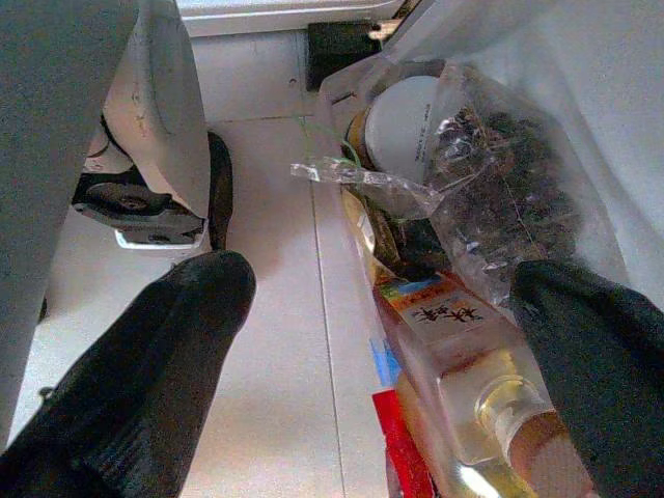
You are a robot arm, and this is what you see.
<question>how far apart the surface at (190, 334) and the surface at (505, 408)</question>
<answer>approx. 185 millimetres</answer>
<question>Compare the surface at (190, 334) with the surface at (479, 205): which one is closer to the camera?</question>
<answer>the surface at (190, 334)</answer>
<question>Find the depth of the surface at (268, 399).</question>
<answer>approx. 599 millimetres</answer>
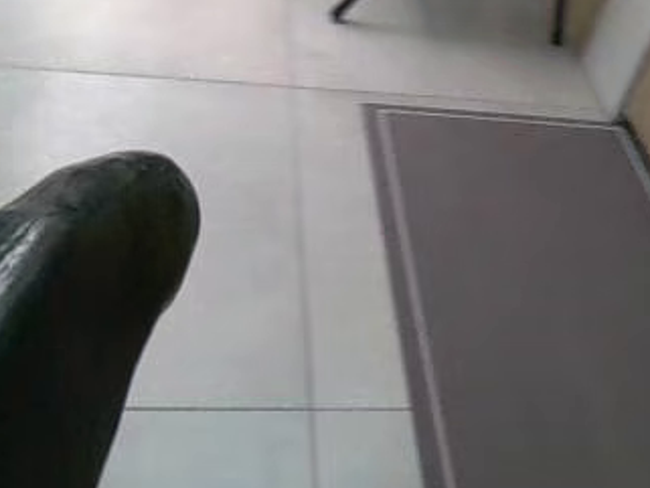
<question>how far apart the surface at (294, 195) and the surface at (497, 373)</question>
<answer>approx. 364 millimetres</answer>
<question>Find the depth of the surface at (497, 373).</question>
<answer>approx. 1012 millimetres</answer>
